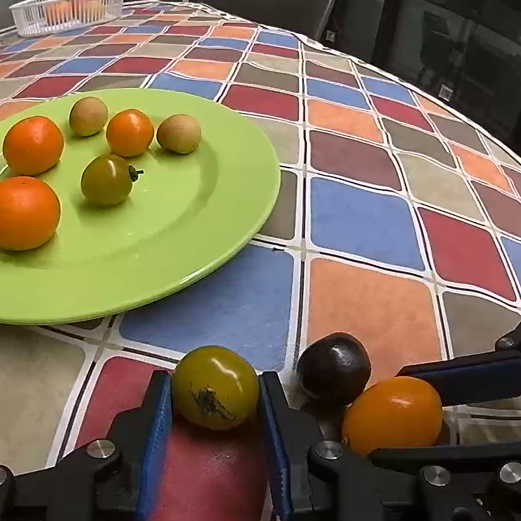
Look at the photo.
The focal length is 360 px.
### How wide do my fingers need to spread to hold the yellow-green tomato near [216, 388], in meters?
~0.028 m

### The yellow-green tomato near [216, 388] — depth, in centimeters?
~10.8 cm

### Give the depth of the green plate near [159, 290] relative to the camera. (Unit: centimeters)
~13.5 cm

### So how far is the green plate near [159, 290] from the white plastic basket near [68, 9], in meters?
~0.698 m

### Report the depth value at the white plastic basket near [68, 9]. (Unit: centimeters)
~50.0 cm

